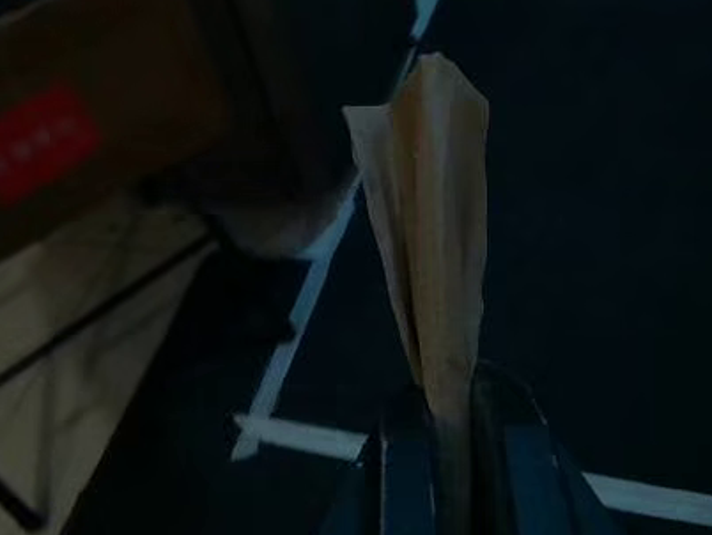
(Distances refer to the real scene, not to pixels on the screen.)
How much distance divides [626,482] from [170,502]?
21.30 inches

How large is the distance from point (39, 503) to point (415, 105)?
0.990m

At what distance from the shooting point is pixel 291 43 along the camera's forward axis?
957 millimetres

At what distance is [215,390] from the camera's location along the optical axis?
3.254ft

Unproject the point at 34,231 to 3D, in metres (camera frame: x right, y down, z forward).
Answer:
(-0.284, -0.032, 0.657)

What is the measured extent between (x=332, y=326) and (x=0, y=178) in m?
0.503

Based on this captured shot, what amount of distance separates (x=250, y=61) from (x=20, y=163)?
1.408 ft

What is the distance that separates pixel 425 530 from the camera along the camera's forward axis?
0.232 feet

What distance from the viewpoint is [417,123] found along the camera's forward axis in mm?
111

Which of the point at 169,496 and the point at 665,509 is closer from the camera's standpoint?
the point at 665,509

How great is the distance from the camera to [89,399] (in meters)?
1.036

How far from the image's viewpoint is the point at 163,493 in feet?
2.983

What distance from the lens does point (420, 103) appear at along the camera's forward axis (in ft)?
0.365

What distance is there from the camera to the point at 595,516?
0.073 metres

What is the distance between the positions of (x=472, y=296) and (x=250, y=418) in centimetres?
88.1

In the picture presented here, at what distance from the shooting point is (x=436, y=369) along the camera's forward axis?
0.313ft

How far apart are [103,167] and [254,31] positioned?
36.3 cm

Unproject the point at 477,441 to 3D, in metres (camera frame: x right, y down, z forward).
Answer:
(0.015, 0.021, 0.087)

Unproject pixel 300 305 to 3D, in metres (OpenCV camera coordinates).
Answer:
(-0.080, 0.054, 1.052)
